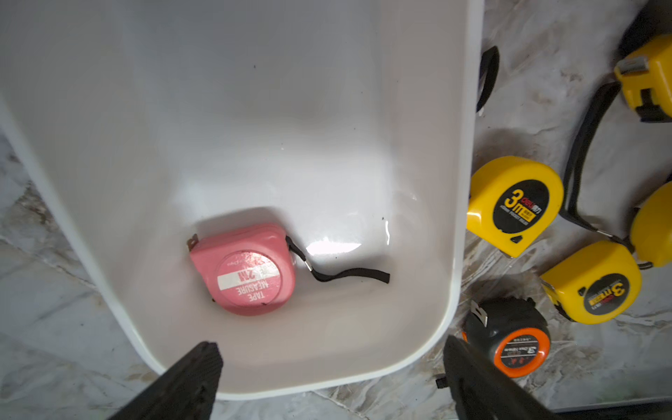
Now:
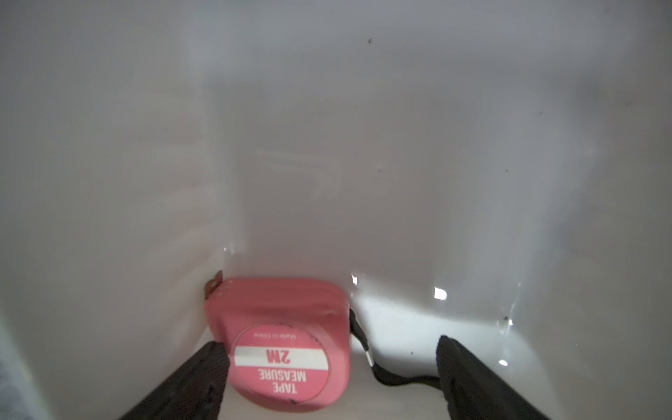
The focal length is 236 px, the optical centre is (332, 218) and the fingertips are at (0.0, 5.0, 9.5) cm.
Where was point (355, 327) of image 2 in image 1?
[293, 247]
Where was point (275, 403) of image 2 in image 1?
[253, 309]
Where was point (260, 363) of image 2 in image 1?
[236, 283]
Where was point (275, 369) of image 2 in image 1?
[246, 284]
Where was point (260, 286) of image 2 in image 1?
[225, 236]
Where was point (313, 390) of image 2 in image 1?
[274, 291]
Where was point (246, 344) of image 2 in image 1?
[223, 272]
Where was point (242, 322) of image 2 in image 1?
[217, 259]
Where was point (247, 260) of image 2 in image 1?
[210, 221]
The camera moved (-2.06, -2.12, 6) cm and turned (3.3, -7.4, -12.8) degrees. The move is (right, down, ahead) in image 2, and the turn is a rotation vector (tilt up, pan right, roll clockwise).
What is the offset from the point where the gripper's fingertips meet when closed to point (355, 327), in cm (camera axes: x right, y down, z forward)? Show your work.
Match in image 1: (293, 247)
Lens distortion: small
Without the rotation = (293, 247) rotated by (-3.3, 7.4, 12.8) degrees = (317, 254)
Shift in y = 254 - 327 = -73 px
Pixels from centre = 254 - 218 = 36 px
Depth = (focal length * move down - pixels from centre * move ahead) / shift = (236 * (-2.12) - 36 * 6) / (-73) = (-500.32 - 216) / (-73) = -716.32 / (-73) = 9.8 cm
Right of the camera ≈ 1.0 cm
Down from the camera ≈ 4.2 cm
Offset = (right, down, depth) - fingertips = (1.0, 4.2, 9.8) - (0.0, 5.0, 9.5) = (1.0, -0.8, 0.3) cm
Between the fingers? maybe
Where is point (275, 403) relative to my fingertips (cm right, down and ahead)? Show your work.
Match in image 1: (253, 309)
Lens distortion: small
Without the rotation = (253, 309) rotated by (-3.3, 7.4, 12.8) degrees = (265, 305)
Shift in y = 305 - 403 = -98 px
Pixels from centre = 305 - 218 = 87 px
Depth = (focal length * move down - pixels from centre * move ahead) / shift = (236 * (-2.12) - 87 * 6) / (-98) = (-500.32 - 522) / (-98) = -1022.32 / (-98) = 10.4 cm
Right of the camera ≈ -2.5 cm
Down from the camera ≈ 7.6 cm
Offset = (right, down, depth) - fingertips = (-2.5, 7.6, 10.4) - (0.0, 5.0, 9.5) = (-2.5, 2.6, 0.9) cm
Between the fingers? no
